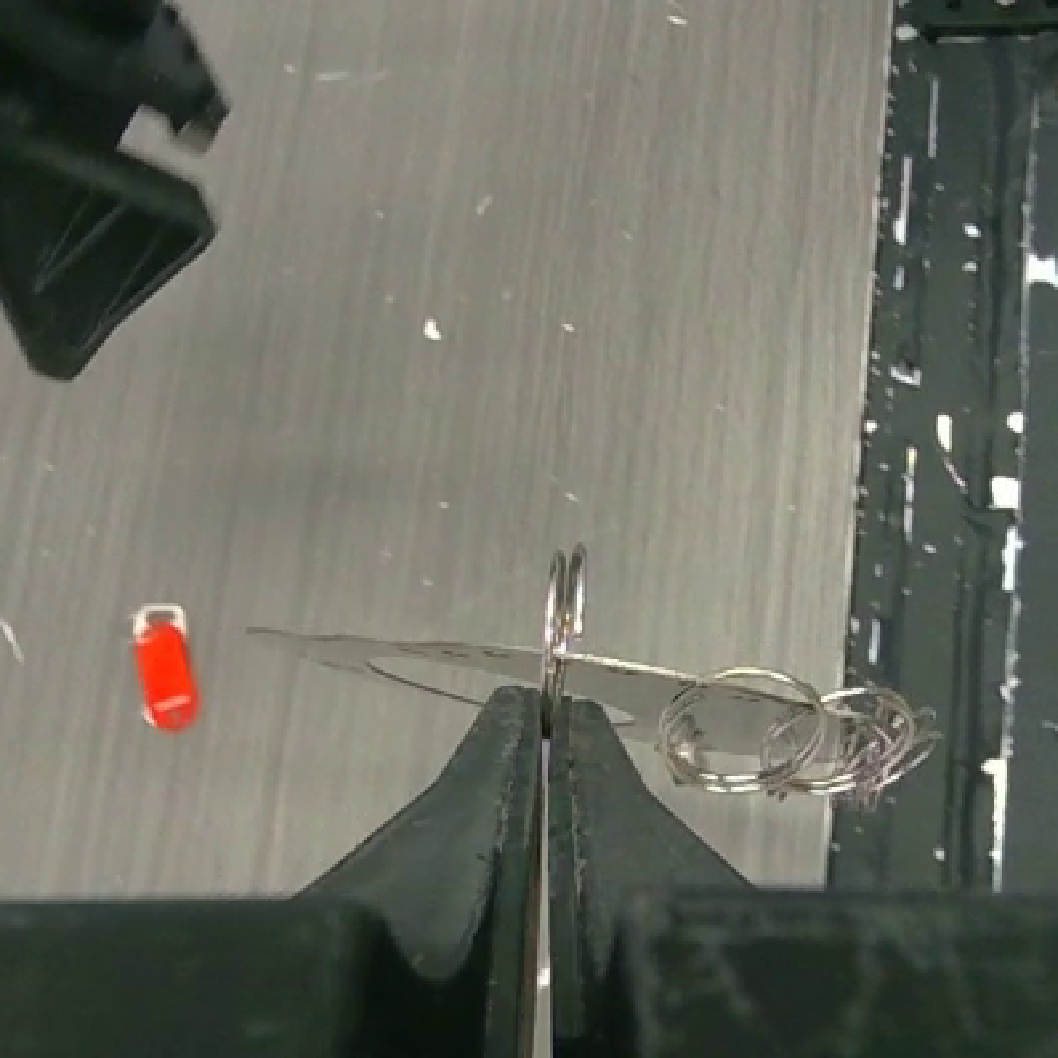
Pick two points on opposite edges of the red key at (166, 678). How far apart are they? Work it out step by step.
Physical size ≈ 5.8 cm
Edge pixels: (155, 604), (174, 730)
Size in pixels = √((174 - 155)² + (730 - 604)²) = 127 px
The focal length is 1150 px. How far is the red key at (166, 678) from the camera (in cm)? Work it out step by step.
Depth = focal length × physical size / size in pixels = 1150 × 5.8 / 127 = 52.5 cm
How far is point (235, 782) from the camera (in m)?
0.488
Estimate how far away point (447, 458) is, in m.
0.502
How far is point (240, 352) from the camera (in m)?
0.539
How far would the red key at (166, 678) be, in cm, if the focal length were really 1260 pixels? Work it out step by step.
Depth = focal length × physical size / size in pixels = 1260 × 5.8 / 127 = 57.5 cm
